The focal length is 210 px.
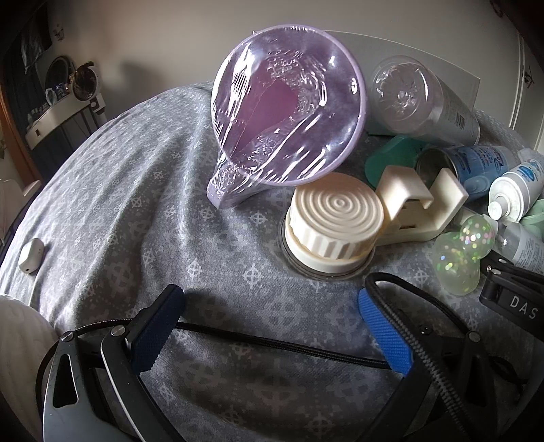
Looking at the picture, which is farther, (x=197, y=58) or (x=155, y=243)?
(x=197, y=58)

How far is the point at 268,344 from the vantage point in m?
0.08

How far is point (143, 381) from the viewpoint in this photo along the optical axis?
0.07 meters

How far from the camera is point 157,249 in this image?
121 millimetres

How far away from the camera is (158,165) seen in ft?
0.56

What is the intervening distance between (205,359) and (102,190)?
20.1cm

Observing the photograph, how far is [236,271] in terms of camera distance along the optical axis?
108mm

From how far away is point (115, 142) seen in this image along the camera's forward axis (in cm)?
26.6

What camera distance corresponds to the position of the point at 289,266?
108mm

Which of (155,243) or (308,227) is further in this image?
(155,243)

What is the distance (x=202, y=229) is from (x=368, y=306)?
0.10 m

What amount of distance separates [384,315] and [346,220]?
0.04 meters

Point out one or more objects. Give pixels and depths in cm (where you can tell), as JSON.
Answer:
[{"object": "grey patterned cloth", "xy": [136, 204], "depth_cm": 14.0}, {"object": "cream ribbed round lid", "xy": [335, 221], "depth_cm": 8.5}, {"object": "purple wrapped cup", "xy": [289, 116]}]

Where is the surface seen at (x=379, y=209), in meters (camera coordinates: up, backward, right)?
(0.009, -0.088, 0.052)

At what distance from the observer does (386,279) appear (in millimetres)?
91

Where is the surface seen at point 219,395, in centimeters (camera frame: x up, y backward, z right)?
(-7.4, -6.9, -2.1)

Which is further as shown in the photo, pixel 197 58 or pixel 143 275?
pixel 197 58

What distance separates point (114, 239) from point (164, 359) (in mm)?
88
